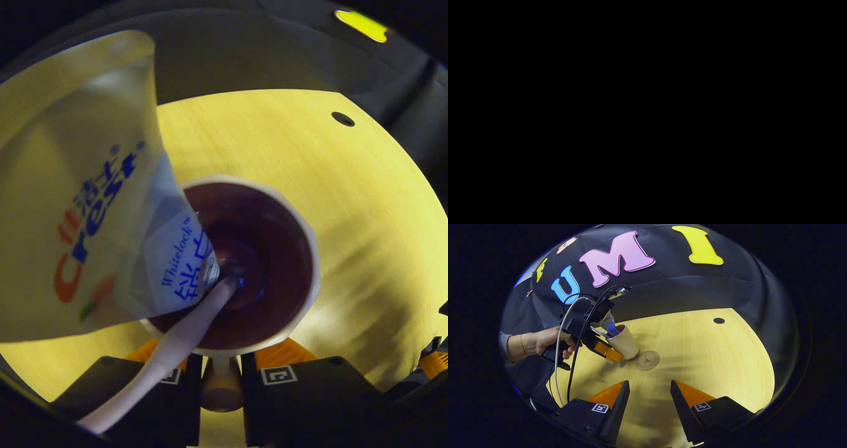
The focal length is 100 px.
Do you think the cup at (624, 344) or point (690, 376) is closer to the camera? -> point (690, 376)
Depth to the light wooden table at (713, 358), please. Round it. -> 0.24 meters
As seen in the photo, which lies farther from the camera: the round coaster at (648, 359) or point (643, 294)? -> point (643, 294)
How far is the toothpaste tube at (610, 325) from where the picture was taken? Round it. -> 0.29 meters
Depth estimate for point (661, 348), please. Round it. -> 0.35 meters
